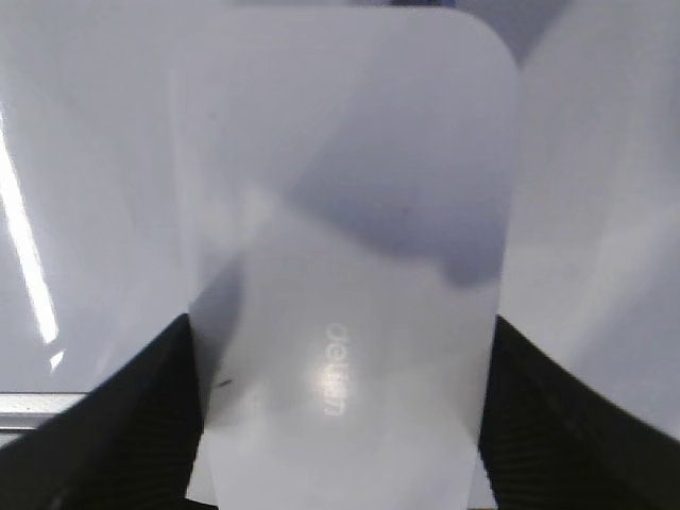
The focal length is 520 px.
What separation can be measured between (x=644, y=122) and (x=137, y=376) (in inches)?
6.57

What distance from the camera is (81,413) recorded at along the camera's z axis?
7.9cm

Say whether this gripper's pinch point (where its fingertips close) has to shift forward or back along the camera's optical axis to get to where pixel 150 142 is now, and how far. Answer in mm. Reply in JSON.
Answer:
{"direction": "forward", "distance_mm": 46}

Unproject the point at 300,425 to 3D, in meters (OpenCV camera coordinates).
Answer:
(-0.009, 0.040, 0.111)

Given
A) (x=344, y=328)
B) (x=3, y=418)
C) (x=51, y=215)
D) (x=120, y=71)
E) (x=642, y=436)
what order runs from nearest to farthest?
(x=642, y=436) → (x=344, y=328) → (x=120, y=71) → (x=51, y=215) → (x=3, y=418)

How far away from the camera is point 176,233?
0.18m

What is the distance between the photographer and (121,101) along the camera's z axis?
16.1 cm

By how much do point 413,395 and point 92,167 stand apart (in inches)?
5.03

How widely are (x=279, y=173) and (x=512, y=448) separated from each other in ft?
0.21

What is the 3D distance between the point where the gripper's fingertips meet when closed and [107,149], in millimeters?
102

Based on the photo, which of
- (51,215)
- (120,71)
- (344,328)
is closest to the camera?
(344,328)

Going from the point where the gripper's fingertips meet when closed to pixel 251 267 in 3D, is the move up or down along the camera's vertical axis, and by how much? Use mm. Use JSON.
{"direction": "up", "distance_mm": 20}

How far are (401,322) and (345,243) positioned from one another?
0.064 ft

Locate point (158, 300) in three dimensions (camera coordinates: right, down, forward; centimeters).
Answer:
(-6.8, 2.4, 19.5)

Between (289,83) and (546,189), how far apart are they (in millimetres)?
126

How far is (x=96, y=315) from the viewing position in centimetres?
19.9

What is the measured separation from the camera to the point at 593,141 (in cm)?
17.4

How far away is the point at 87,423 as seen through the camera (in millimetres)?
76

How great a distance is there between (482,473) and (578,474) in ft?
0.67

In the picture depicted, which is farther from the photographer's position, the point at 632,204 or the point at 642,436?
the point at 632,204

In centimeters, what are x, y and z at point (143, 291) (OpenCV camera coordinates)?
(-7.3, 2.1, 19.3)

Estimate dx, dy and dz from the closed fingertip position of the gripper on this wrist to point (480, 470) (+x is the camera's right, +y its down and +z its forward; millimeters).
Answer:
(67, 86, 129)

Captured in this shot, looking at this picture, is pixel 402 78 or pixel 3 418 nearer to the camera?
pixel 402 78

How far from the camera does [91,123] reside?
0.16 metres

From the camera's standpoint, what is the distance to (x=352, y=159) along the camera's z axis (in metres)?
0.09

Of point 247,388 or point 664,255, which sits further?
point 664,255

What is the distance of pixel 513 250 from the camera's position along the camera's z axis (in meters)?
0.19
